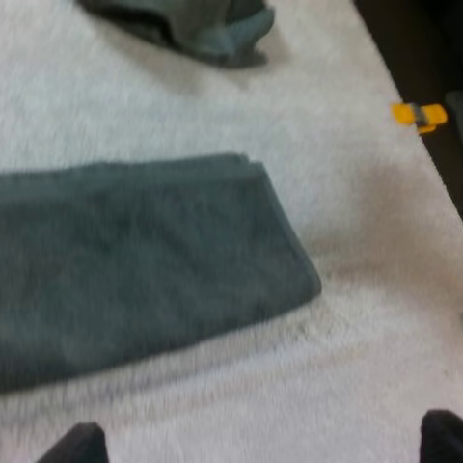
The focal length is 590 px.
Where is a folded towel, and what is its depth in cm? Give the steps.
Position in the image: (99, 271)
Endpoints: (97, 164), (128, 363)
Apparent size = √((128 − 97)² + (363 − 164)²) = 201 px
Physical size ≈ 11.3 cm
Distance from the camera = focal length × physical size ÷ apparent size = 590 × 11.3 ÷ 201 = 33.2 cm
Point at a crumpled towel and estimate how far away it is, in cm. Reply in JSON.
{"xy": [185, 24], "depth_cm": 39.3}
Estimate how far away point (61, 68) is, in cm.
34.4
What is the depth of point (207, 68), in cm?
42.2
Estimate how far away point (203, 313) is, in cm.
34.0
